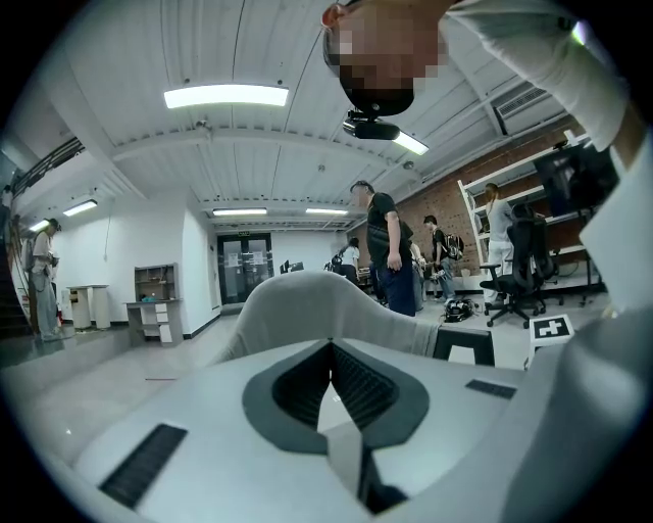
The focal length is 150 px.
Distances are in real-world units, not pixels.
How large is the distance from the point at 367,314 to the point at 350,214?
4.650 metres

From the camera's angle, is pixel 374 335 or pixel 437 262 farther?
pixel 437 262

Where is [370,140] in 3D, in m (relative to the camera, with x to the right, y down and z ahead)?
(0.713, -2.005, 2.089)

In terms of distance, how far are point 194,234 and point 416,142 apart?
431.6 centimetres

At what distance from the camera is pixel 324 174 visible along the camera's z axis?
2.936m

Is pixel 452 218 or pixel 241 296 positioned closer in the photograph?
pixel 452 218

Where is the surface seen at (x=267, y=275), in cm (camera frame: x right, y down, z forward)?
(-173.2, 37.7, 429.1)

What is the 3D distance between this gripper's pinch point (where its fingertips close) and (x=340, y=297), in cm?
28.0

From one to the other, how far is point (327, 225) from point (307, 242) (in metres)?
0.851

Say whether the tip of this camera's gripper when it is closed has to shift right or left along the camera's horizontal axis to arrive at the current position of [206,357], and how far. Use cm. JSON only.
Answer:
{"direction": "left", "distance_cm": 148.3}

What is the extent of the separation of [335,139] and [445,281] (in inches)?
117.04

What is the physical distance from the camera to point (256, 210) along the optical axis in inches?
122.35

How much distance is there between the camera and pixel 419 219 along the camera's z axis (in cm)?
331.7

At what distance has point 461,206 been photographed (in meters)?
2.394

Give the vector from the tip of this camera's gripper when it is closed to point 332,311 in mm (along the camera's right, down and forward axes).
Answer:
(4, 69, 266)

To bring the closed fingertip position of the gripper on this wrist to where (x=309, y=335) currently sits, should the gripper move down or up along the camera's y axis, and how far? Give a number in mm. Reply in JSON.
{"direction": "down", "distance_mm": 122}

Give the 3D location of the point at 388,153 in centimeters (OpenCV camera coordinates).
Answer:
(113.6, -203.5, 241.8)

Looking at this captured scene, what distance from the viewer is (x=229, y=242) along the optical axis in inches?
156.89

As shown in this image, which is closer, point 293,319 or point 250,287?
point 293,319

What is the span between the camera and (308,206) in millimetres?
3967

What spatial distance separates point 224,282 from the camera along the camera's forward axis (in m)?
3.809

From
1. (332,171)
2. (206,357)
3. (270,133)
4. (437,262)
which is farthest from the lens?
(332,171)

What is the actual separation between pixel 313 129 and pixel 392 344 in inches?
101.65

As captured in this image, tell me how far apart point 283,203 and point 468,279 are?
447.5 centimetres

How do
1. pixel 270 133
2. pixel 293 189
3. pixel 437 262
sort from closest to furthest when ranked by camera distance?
pixel 270 133 < pixel 437 262 < pixel 293 189

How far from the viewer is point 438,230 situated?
2.294 m

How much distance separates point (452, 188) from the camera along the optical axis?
2.492 m
